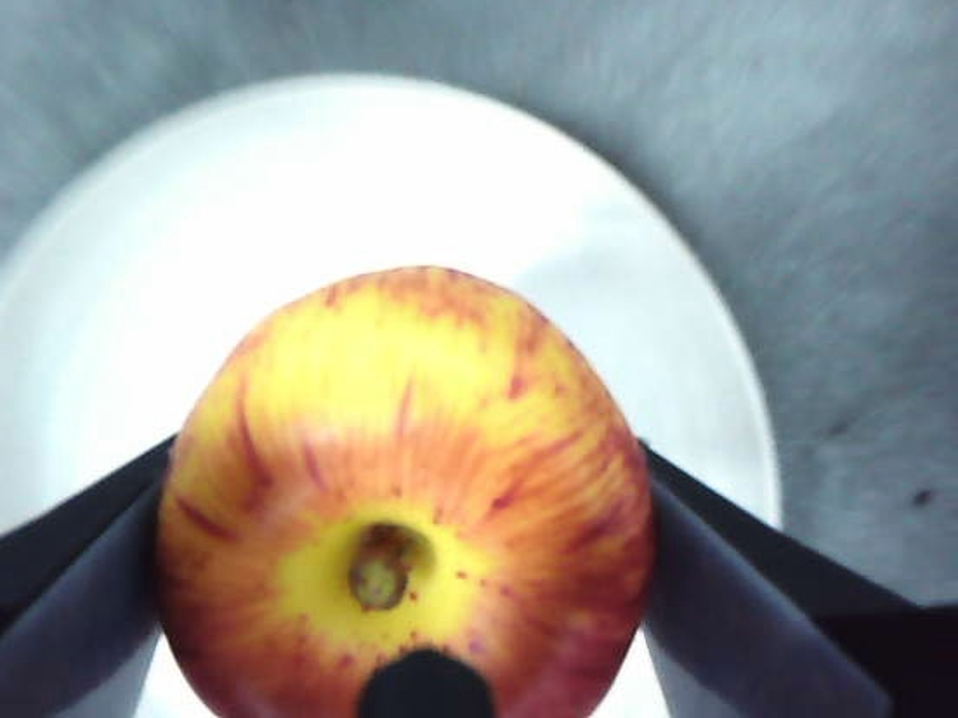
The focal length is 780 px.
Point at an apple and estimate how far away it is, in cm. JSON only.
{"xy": [405, 474], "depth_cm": 8.7}
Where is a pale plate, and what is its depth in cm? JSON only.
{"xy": [285, 188], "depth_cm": 21.2}
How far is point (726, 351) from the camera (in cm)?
18.0
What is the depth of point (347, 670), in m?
0.09
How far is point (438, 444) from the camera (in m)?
0.09
